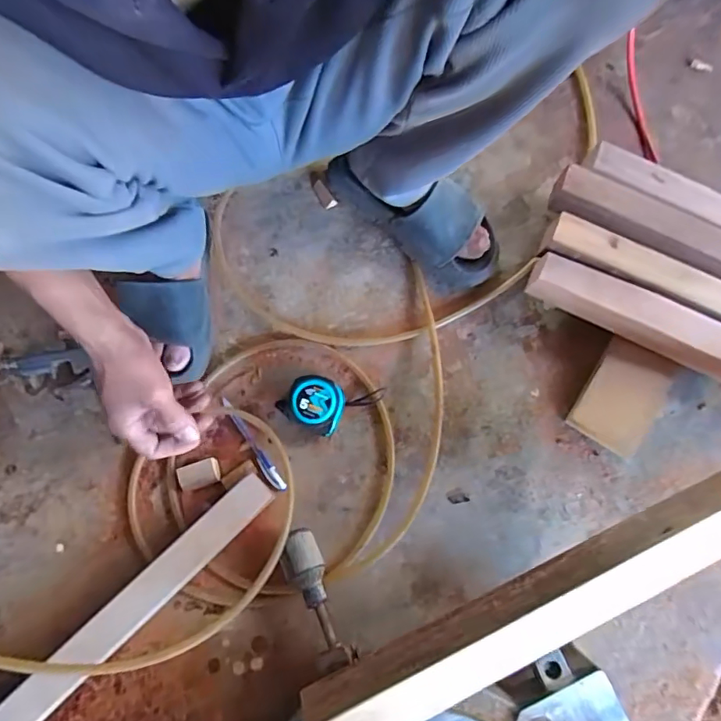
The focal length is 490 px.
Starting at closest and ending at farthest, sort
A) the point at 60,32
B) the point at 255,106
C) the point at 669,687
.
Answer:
the point at 60,32 < the point at 255,106 < the point at 669,687

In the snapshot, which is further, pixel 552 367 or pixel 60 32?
pixel 552 367

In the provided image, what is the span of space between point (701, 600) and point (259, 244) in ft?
2.180

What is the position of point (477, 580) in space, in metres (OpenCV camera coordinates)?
(0.127, 0.241, 0.538)

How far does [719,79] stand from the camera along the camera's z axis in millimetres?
723

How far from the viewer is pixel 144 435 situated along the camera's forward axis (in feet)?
1.545

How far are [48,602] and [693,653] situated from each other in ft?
2.273

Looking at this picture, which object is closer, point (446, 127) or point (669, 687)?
point (446, 127)

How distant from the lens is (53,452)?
58.1 cm

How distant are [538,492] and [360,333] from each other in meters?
0.279

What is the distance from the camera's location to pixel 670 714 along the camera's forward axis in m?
0.510

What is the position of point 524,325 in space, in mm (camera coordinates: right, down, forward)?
(207, -44, 620)

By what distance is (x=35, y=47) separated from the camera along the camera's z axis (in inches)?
8.49

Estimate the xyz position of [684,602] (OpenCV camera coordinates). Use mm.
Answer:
(353, 264, 536)

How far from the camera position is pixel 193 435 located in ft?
1.559

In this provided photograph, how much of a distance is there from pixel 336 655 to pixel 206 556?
0.566 feet

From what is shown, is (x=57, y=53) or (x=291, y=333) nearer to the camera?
(x=57, y=53)

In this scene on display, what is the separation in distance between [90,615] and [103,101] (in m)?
0.508

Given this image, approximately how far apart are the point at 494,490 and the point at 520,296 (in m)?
0.242

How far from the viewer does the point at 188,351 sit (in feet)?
1.875

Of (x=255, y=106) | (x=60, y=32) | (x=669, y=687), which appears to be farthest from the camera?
(x=669, y=687)

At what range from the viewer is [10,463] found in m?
0.578

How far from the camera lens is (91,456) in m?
0.583
